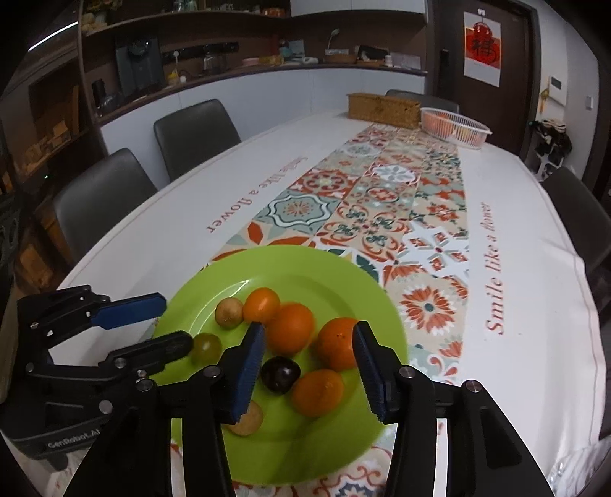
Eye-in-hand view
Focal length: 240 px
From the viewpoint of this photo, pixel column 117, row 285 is 249 mm away.
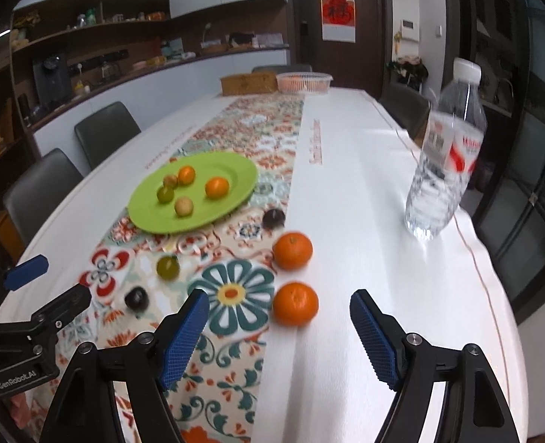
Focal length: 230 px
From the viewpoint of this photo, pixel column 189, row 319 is 85 mm away.
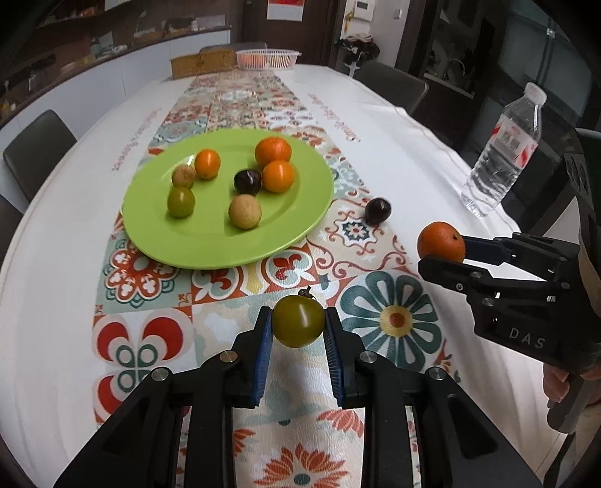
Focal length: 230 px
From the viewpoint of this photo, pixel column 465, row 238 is 150 mm away.
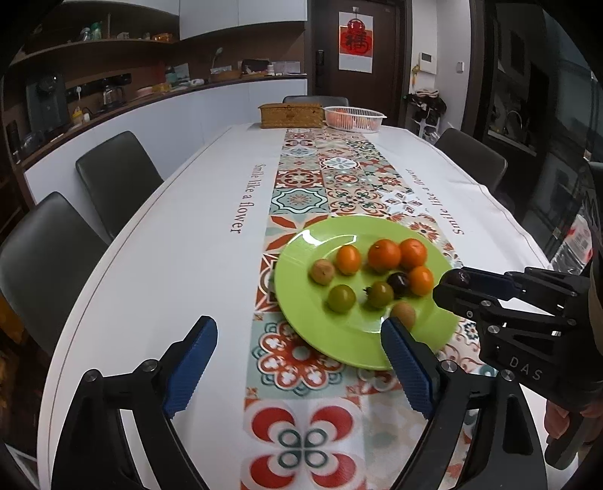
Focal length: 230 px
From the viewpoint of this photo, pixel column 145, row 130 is 888 mm away.
